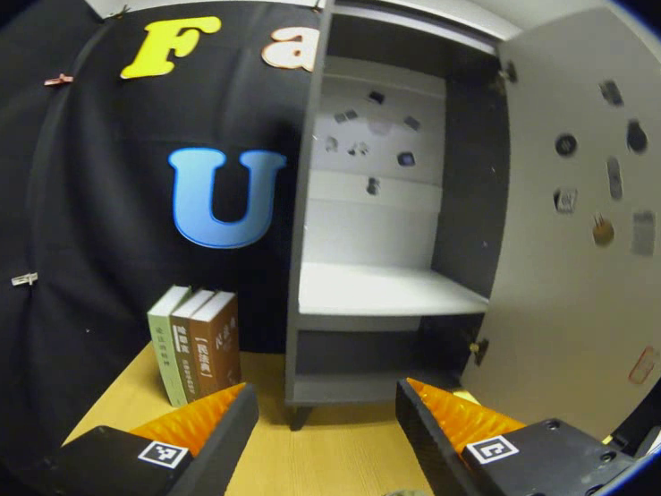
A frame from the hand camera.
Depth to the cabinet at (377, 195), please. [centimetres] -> 68.7 cm from the camera.
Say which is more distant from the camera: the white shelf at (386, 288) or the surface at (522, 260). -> Probably the white shelf at (386, 288).
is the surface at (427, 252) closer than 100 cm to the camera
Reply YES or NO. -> YES
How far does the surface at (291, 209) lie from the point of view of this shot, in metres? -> I'd say 0.785 m.
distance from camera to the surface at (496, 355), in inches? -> The surface at (496, 355) sits about 16.0 in away.
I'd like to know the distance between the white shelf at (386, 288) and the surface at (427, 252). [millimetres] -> approx 281 mm
